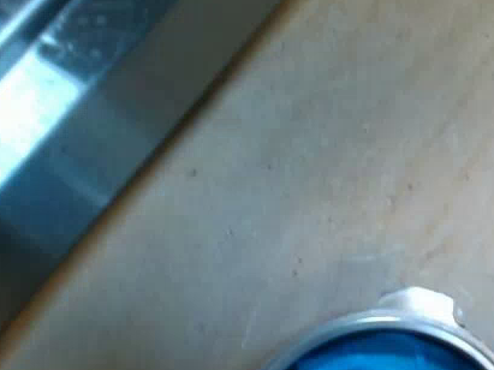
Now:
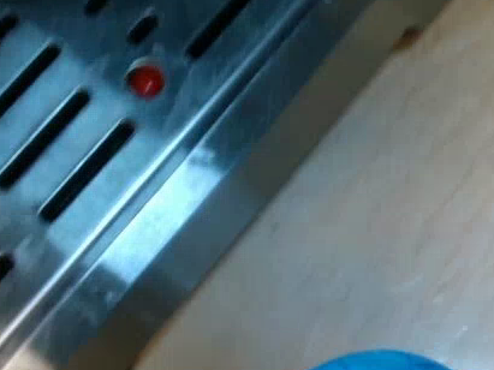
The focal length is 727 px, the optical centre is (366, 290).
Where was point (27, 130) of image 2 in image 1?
out of view
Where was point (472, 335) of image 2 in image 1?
[470, 272]
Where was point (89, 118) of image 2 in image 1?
out of view
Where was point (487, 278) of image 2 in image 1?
[489, 188]
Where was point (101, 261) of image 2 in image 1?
out of view
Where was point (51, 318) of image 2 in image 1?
out of view
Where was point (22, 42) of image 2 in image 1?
out of view
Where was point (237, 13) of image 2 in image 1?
out of view
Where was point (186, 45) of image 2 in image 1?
out of view
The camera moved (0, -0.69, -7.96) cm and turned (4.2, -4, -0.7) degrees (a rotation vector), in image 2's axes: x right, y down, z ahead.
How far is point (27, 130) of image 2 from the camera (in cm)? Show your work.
In image 1: out of view, so can't triangulate
Depth by eye ≈ 19.9 cm
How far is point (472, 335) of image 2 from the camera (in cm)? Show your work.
In image 1: (470, 272)
Lens distortion: small
With the camera's turn undone = (470, 272) rotated by (-4.2, 4, 0.7) degrees = (522, 327)
Shift in x = 522 - 472 = 50 px
Pixels from centre = 522 - 366 = 156 px
Depth = (focal length · move right - pixels from centre · move ahead) / shift = (727 · 0 - 156 · (-7.96)) / 50 = (0 - (-1241.76)) / 50 = 1241.76 / 50 = 24.8 cm
